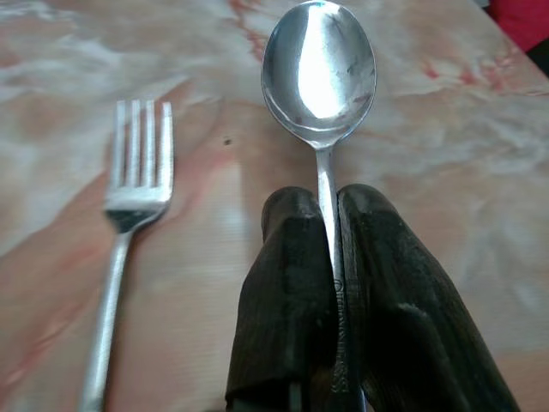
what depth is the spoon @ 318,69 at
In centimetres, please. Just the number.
13.0
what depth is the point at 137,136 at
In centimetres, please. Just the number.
14.3
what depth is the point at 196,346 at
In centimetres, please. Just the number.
10.1
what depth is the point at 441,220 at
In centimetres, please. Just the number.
13.7
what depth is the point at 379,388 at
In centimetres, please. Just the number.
6.1
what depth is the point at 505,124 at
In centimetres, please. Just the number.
18.1
